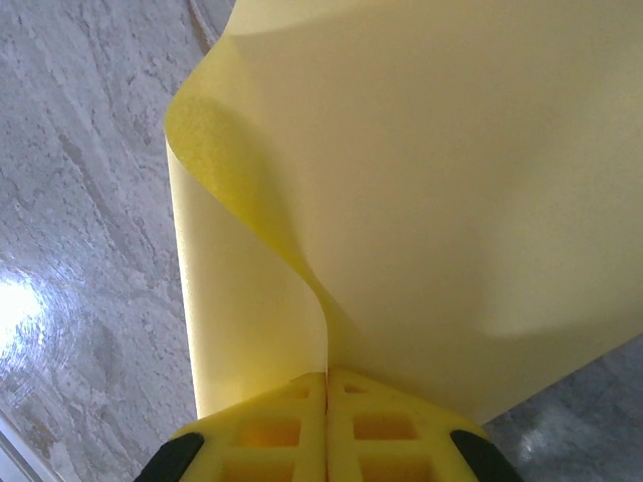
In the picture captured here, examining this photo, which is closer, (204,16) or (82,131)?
(204,16)

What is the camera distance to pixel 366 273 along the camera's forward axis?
0.083 m

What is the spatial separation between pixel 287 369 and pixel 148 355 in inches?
2.11

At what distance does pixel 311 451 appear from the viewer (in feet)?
0.192

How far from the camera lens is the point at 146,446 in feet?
0.432

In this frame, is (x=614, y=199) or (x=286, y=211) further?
(x=286, y=211)

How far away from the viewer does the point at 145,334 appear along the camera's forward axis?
11.9 cm

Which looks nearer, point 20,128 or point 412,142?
point 412,142

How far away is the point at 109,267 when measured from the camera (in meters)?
0.119

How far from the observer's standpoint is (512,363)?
0.074 m

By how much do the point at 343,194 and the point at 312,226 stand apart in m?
0.010

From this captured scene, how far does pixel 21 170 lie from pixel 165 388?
8.5cm

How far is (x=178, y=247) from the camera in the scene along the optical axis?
0.346 feet

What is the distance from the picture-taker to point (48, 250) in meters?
0.130

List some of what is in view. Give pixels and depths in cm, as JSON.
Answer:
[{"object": "paper", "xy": [432, 181], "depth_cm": 7.4}]

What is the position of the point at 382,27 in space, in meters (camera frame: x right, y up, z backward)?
(0.011, 0.041, -0.074)

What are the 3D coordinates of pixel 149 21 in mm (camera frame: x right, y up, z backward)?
(-42, 53, -94)

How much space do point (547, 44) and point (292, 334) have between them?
7.5cm
